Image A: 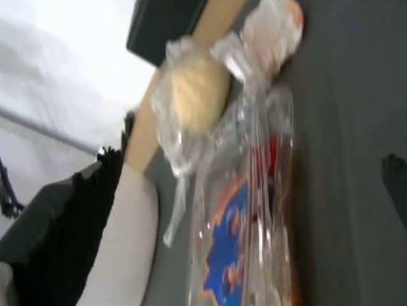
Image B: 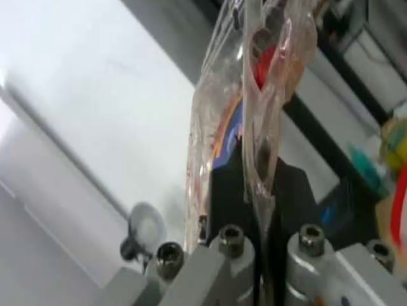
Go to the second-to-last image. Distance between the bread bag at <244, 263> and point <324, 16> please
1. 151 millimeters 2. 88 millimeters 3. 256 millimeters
1
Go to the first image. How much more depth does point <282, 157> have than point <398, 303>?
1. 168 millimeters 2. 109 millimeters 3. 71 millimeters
3
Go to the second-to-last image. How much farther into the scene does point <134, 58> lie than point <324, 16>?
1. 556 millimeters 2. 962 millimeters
1
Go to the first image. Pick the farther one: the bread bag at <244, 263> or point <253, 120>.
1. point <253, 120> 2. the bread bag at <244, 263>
1
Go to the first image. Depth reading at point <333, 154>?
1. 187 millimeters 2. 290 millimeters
1
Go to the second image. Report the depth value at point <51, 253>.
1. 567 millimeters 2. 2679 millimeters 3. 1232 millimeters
3
